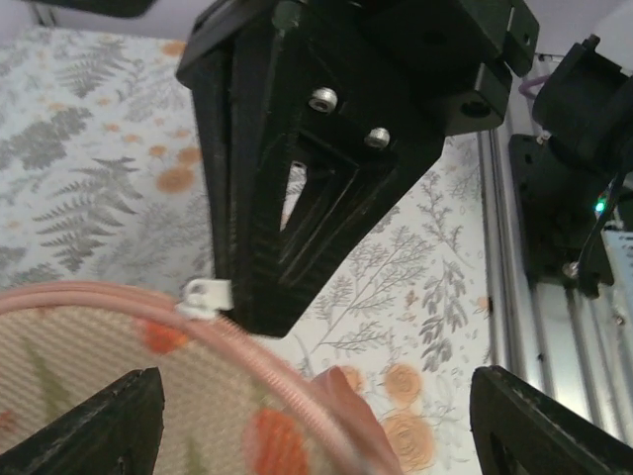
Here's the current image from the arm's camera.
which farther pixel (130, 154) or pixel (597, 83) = pixel (130, 154)
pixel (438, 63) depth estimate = 4.5 inches
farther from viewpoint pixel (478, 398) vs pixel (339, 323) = pixel (339, 323)
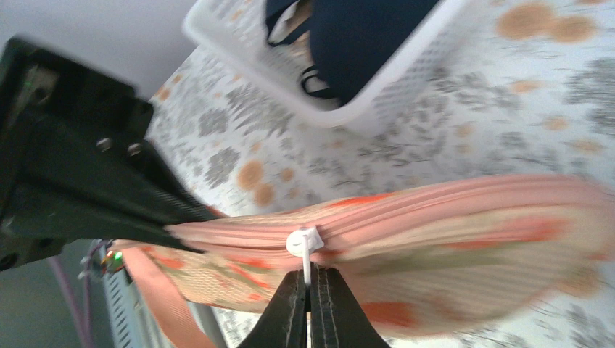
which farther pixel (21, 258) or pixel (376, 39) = pixel (376, 39)
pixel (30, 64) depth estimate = 5.0 inches
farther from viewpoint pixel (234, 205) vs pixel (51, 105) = pixel (234, 205)
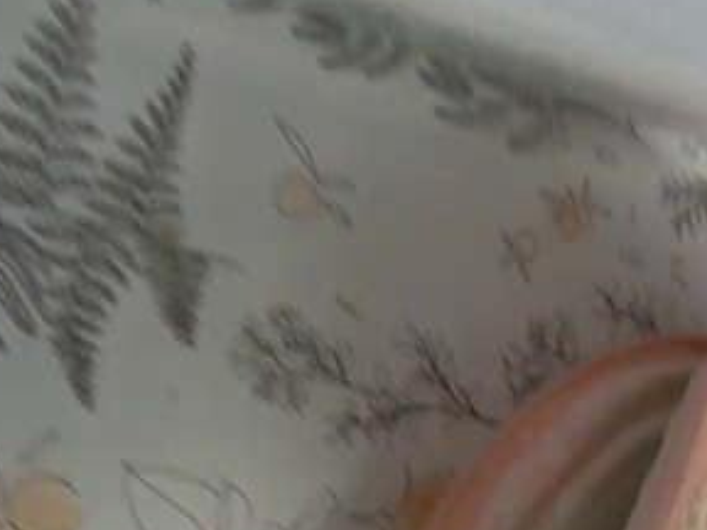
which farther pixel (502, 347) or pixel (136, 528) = pixel (502, 347)
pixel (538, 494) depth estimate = 7.1 inches
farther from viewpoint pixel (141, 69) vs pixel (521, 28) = pixel (141, 69)
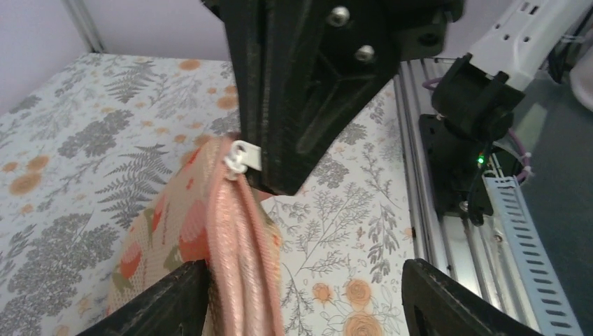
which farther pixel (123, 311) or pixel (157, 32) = pixel (157, 32)
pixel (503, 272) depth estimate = 13.2 inches
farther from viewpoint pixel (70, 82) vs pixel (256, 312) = pixel (70, 82)
